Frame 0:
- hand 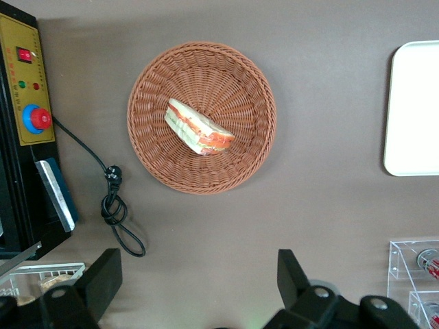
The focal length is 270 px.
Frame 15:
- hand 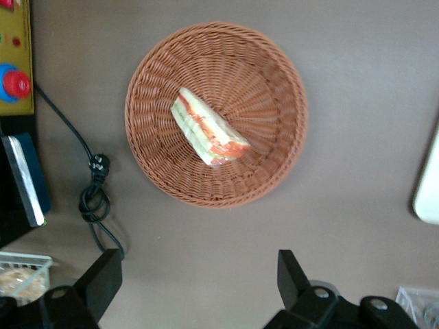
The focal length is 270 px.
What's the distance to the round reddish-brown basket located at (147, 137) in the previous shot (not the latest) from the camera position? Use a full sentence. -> From where the picture was taken, the round reddish-brown basket located at (147, 137) in the previous shot (not the latest) is about 55.9 centimeters away.
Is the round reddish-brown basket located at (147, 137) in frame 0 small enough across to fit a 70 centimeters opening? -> Yes.
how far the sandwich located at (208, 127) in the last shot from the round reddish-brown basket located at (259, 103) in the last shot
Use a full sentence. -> Between the sandwich located at (208, 127) in the last shot and the round reddish-brown basket located at (259, 103) in the last shot, the distance is 12.3 centimeters.
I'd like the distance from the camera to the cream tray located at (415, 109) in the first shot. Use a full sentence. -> The distance from the camera to the cream tray located at (415, 109) in the first shot is 53.6 centimeters.
